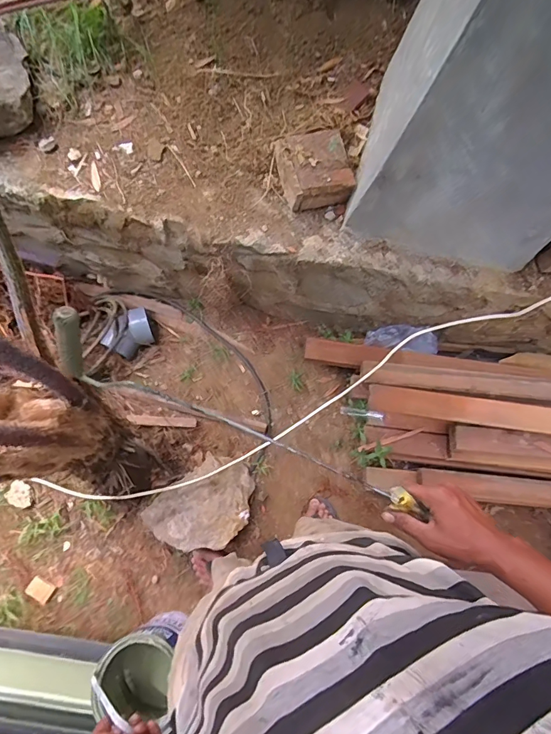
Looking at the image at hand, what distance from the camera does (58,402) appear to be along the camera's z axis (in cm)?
74.1

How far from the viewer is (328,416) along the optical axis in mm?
1402

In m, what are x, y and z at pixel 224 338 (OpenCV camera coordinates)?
(-0.168, -0.094, 1.427)

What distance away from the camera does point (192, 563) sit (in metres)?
1.266

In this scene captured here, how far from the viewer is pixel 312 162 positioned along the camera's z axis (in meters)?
1.058

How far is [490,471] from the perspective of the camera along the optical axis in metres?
1.283

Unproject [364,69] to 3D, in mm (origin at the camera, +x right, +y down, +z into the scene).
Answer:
(238, -798, 1176)

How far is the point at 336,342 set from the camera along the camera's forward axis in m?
1.290

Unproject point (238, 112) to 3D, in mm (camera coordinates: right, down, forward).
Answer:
(-99, -670, 1150)

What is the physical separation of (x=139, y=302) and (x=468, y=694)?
1.432m

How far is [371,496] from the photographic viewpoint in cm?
136.4

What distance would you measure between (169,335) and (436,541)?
1.129 meters

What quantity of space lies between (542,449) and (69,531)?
55.53 inches

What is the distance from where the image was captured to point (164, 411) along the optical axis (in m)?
1.372

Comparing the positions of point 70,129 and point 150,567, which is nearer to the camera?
point 70,129

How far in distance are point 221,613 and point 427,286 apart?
956 mm

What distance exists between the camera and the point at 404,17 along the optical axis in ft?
3.868

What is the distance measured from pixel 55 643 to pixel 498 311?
4.775ft

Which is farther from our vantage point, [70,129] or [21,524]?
[21,524]

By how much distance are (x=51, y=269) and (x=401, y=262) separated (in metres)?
1.082

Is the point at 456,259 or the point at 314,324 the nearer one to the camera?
the point at 456,259
